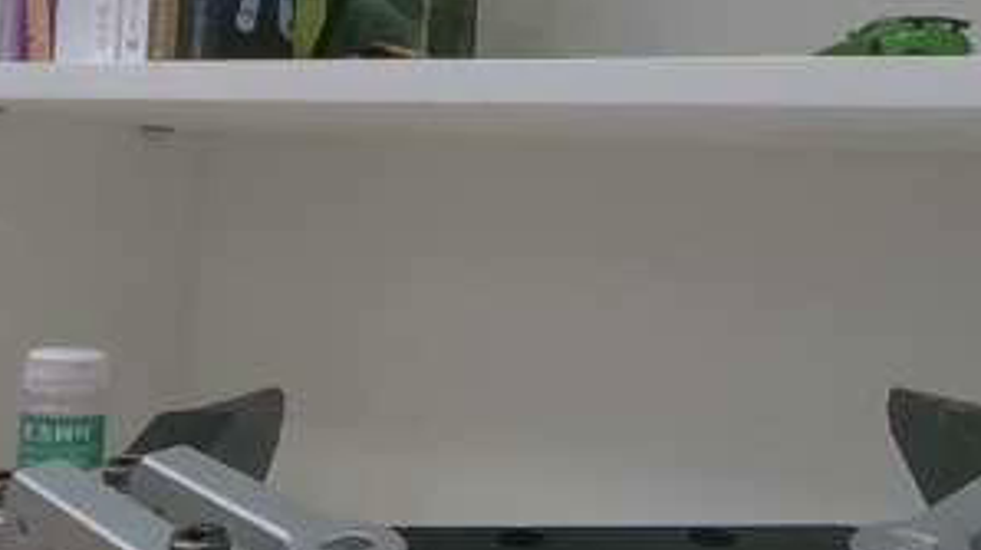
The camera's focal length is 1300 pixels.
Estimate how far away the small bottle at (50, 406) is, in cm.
61.1
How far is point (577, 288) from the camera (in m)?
0.75
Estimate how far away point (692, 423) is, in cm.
71.4
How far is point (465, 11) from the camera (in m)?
0.69
